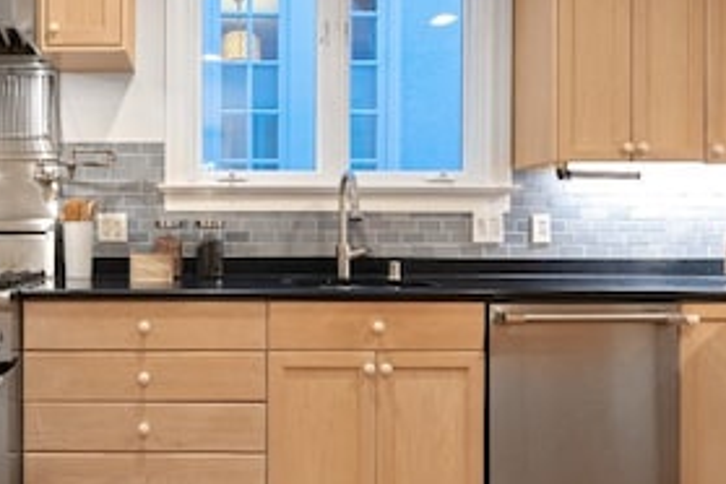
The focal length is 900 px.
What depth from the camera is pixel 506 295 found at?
294 centimetres

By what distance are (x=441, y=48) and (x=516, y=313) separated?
119cm

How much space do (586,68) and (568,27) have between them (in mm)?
157

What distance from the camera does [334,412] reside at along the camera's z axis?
2891mm

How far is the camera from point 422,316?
2931mm

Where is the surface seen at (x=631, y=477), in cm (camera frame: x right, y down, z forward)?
(82, 74, 302)

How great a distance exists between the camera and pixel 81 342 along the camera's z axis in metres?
2.75

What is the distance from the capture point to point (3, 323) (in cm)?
264

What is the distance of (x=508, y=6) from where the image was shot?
11.7ft

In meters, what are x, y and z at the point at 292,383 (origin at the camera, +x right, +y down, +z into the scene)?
(-0.23, 0.45, 2.87)

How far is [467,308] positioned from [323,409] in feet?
1.82

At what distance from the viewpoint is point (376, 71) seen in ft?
11.7

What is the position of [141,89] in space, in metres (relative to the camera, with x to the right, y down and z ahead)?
(-0.85, -0.59, 3.39)

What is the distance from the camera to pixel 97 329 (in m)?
2.76

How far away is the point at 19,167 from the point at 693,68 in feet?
7.97

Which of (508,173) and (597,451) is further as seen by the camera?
(508,173)

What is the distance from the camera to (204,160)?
3.44 metres

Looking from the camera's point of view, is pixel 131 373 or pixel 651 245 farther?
pixel 651 245

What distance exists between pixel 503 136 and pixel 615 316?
904 millimetres

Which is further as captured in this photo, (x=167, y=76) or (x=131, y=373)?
(x=167, y=76)

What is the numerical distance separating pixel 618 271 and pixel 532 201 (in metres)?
0.42
